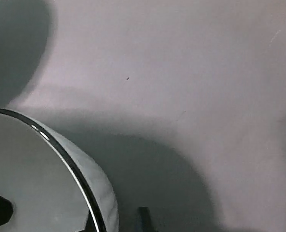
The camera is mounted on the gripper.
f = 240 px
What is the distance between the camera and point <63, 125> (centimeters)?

Around 15.3 centimetres.

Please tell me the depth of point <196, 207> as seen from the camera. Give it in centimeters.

Around 13.0 centimetres.

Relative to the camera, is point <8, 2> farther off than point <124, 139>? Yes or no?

Yes.

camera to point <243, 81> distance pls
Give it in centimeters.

Around 13.5 centimetres.

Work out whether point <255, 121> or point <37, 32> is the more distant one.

Point <37, 32>.

